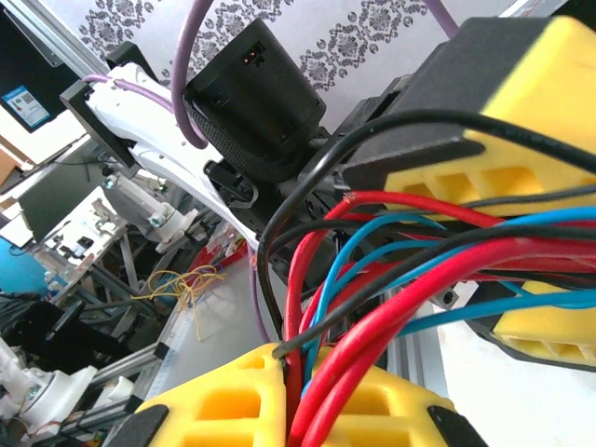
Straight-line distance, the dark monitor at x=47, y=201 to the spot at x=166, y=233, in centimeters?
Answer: 45.6 cm.
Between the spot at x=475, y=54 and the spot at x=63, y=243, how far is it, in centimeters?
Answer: 377.7 cm.
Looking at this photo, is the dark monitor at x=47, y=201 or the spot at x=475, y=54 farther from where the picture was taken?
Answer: The dark monitor at x=47, y=201.
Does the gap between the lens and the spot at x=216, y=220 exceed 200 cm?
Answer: Nope.
